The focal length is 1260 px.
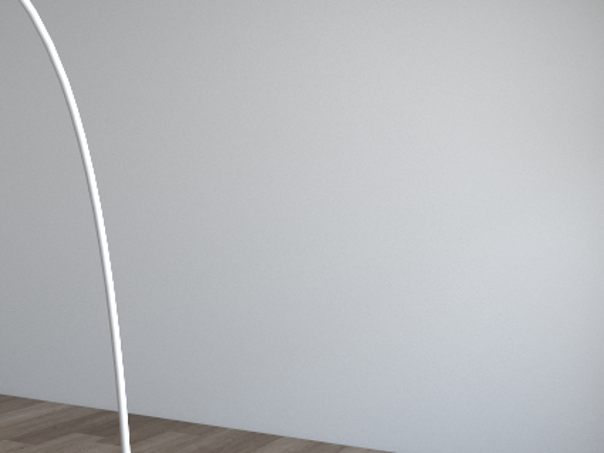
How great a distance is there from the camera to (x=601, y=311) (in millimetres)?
7201

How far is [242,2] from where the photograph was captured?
307 inches

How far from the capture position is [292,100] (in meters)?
7.70

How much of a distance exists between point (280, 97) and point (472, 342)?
1853mm

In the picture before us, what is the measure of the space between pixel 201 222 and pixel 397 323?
1.36 metres

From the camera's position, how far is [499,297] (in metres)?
7.35

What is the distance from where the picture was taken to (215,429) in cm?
771

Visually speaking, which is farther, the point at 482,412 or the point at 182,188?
the point at 182,188

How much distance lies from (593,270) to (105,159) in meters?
3.05

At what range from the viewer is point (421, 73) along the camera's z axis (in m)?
7.48

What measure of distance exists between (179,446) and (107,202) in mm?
1795

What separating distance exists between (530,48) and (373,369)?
6.74 feet

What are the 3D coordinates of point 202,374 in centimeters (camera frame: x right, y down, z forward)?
(-62, 92, 785)

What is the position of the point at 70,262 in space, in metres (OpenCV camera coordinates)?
(-1.51, 0.23, 8.12)

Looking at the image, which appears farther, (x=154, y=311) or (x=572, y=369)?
(x=154, y=311)

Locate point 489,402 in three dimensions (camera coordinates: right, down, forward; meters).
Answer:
(1.05, 1.00, 7.37)

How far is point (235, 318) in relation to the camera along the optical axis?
7.79 meters

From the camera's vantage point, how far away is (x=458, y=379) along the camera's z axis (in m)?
7.42

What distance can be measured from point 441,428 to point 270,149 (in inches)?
76.0

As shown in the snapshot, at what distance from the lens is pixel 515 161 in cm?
733

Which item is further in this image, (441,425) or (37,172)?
(37,172)
